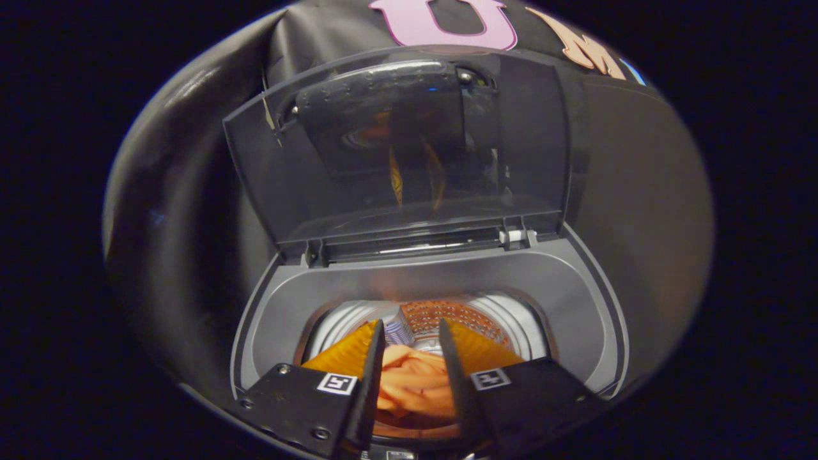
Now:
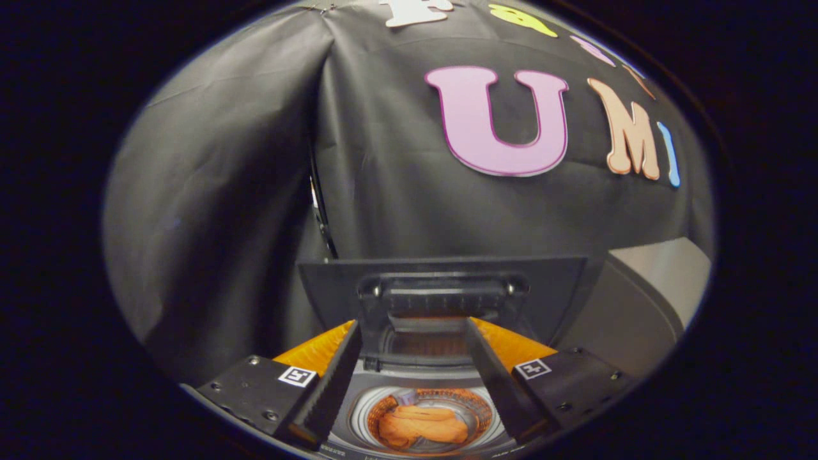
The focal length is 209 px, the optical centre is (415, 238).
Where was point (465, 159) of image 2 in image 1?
[414, 48]
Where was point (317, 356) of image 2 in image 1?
on the gripper
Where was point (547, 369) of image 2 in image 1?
on the gripper
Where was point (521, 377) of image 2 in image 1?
on the gripper
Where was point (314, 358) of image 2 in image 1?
on the gripper
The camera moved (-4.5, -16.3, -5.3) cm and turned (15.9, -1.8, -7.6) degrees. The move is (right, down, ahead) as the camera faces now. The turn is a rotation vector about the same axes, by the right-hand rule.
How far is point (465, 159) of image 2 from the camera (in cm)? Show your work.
Match in image 1: (414, 48)
Lens distortion: too large to triangulate
Depth by eye: about 40.2 cm
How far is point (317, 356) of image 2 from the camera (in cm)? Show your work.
Match in image 1: it moves with the camera, so can't triangulate
Depth by eye: about 8.4 cm
